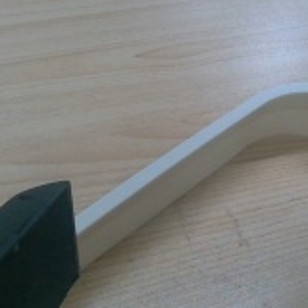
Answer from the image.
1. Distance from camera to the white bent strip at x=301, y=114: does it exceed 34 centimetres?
no
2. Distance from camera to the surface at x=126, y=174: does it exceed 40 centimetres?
no
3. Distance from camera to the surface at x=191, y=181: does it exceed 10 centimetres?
yes
